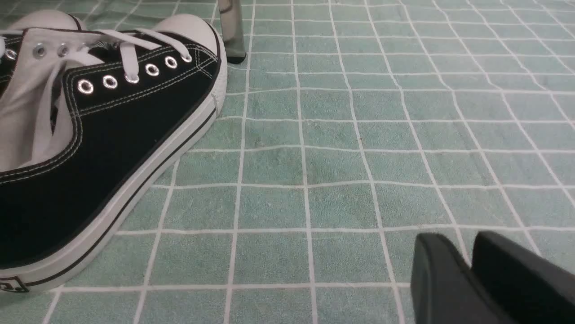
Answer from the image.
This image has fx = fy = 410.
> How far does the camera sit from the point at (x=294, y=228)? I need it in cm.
27.0 cm
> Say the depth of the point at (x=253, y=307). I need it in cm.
22.9 cm
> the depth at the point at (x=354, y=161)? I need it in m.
0.321 m
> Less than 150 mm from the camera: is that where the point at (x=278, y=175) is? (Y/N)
N
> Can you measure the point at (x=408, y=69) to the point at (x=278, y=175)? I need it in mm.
208 mm
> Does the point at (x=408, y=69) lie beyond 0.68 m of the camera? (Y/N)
N
